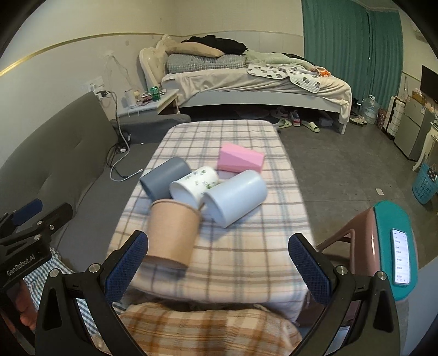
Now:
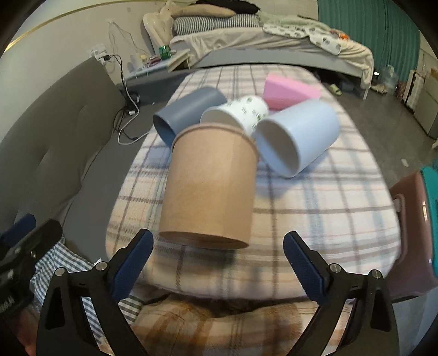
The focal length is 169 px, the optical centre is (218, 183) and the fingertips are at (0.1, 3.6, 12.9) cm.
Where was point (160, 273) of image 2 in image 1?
[141, 281]
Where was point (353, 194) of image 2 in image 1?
[274, 238]
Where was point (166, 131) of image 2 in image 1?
[147, 190]
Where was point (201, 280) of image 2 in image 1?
[165, 285]
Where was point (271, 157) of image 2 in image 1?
[215, 213]
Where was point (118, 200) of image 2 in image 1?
[115, 233]
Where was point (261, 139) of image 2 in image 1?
[208, 201]
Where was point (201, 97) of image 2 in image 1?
[171, 167]
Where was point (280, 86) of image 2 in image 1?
[232, 155]
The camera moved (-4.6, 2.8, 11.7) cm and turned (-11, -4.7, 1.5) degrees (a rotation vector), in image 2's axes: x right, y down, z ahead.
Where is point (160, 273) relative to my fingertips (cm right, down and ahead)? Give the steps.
In image 1: (141, 281)
Lens distortion: too large to triangulate
Depth ≈ 15.0 cm
Right of the camera ≈ -6.1 cm
Down from the camera ≈ 9.4 cm
Offset = (right, down, depth) − fingertips = (-6.1, 9.4, 15.0) − (0.1, 3.6, 12.9) = (-6.2, 5.8, 2.1) cm
Is that point where the fingertips would close? no
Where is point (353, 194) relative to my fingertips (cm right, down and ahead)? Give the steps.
In image 1: (274, 238)
Lens distortion: too large to triangulate
Depth ≈ 16.0 cm
Right of the camera ≈ 16.8 cm
Down from the camera ≈ 1.3 cm
Offset = (right, down, depth) − fingertips = (16.8, 1.3, 16.0) − (0.1, 3.6, 12.9) = (16.7, -2.3, 3.1) cm
Is that point where the fingertips would close? no
